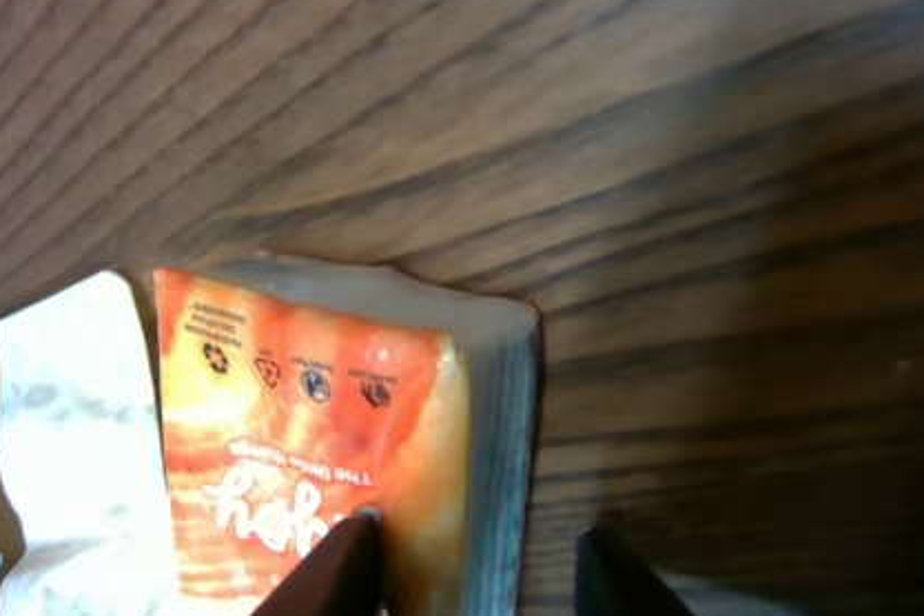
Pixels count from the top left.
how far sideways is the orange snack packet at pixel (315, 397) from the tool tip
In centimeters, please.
Left by 2.3 centimeters.

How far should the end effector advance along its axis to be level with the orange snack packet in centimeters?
1.3 centimeters.

